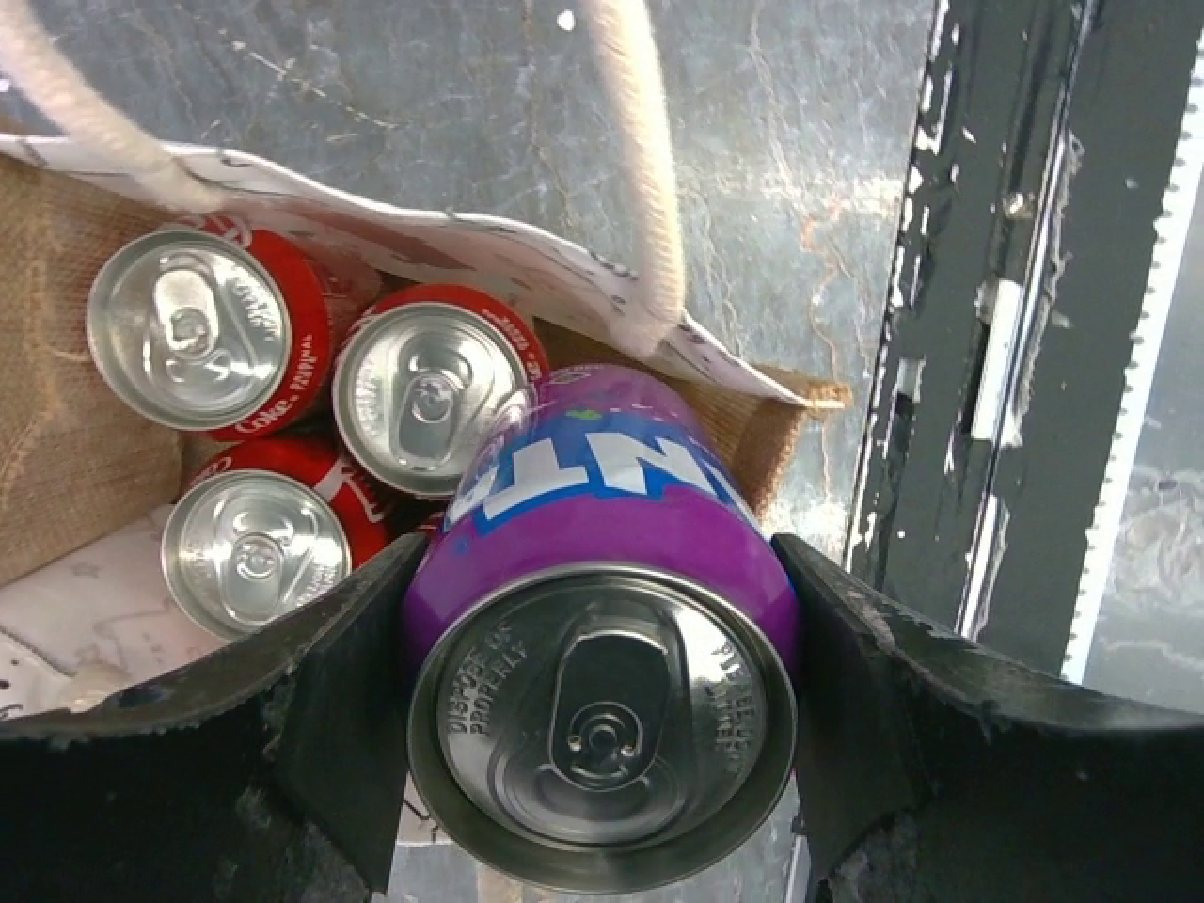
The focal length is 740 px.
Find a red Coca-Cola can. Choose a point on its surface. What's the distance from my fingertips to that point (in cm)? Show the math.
Where the fingertips would meet: pixel (601, 545), depth ≈ 14.9 cm
Red Coca-Cola can: pixel (219, 320), depth ≈ 19.5 cm
Forward = object depth - fingertip depth = 19.5 - 14.9 = 4.6 cm
Right of the fingertips ≈ -10.3 cm
Down from the fingertips ≈ -5.4 cm
Distance = sqrt(forward^2 + right^2 + down^2) = sqrt(4.6^2 + (-10.3)^2 + (-5.4)^2) = 12.5 cm
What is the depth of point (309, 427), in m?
0.23
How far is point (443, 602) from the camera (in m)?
0.10
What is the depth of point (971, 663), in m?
0.08
